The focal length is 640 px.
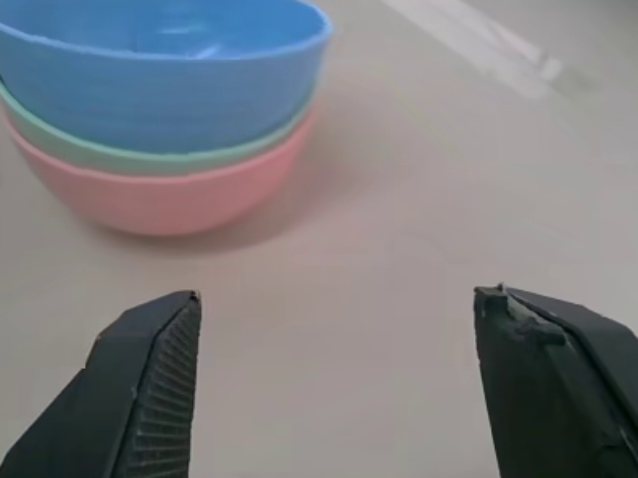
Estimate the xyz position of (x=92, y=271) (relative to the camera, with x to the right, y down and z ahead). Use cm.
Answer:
(-9.2, 1.3, 25.4)

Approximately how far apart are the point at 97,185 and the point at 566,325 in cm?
19.3

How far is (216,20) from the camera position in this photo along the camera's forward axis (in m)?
0.302

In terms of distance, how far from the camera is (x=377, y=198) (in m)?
0.301

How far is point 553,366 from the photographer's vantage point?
0.072 meters

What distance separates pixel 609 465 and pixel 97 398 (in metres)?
0.052

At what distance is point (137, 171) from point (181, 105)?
0.031 meters

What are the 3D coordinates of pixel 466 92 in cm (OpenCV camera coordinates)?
(8.6, -8.6, 37.8)

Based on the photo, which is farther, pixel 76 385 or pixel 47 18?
pixel 47 18

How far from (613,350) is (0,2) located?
0.248 metres

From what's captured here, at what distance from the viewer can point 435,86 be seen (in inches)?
14.93

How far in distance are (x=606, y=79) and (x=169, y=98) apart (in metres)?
0.306

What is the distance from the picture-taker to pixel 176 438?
8.0 centimetres

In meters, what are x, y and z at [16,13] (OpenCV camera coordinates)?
(-0.119, -0.089, 0.244)

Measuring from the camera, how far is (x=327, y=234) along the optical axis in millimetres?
281

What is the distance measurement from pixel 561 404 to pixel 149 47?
0.276m

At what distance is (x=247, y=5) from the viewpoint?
297mm

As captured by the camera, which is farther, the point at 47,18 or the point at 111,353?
the point at 47,18

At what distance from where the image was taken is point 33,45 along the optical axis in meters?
0.204

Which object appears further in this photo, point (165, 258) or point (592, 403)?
point (165, 258)

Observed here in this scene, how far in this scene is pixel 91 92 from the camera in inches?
8.25
